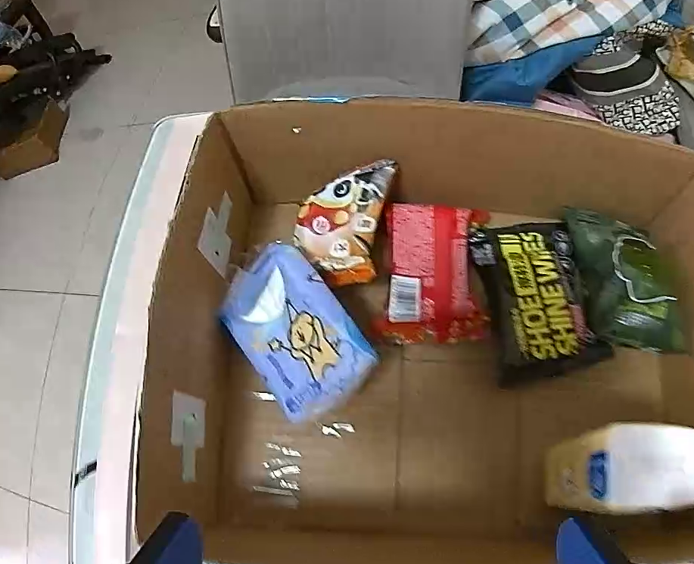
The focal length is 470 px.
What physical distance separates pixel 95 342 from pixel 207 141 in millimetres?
193

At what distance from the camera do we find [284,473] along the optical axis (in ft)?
0.930

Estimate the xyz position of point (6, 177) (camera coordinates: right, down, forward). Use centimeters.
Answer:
(-128.4, -47.9, 139.9)

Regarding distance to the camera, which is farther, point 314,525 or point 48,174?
point 48,174

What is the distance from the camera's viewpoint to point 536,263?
0.307 metres

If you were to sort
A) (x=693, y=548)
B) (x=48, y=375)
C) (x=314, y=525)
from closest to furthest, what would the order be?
(x=693, y=548)
(x=314, y=525)
(x=48, y=375)

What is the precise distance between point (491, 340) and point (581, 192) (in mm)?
130

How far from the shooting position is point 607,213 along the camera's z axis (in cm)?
32.1

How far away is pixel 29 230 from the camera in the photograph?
4.246 feet

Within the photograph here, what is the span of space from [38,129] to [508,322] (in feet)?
5.441

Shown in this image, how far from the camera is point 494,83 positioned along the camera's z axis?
0.781 meters

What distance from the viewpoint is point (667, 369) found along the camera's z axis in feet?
0.927

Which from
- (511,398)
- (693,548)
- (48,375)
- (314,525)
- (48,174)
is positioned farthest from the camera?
(48,174)

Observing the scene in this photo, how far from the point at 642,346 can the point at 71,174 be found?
1.627 meters

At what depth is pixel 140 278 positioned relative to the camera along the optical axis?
1.178ft

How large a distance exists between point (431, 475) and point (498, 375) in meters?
0.079

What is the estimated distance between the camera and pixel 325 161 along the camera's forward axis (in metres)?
0.315

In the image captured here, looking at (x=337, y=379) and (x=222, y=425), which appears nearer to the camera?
(x=337, y=379)

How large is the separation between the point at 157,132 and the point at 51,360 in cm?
101.8

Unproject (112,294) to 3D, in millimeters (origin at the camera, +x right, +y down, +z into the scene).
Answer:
(-197, 2, 356)

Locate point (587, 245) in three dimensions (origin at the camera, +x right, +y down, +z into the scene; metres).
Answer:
(0.169, -0.033, 0.300)

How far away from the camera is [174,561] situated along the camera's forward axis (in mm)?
85

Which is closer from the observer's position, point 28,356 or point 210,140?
point 210,140
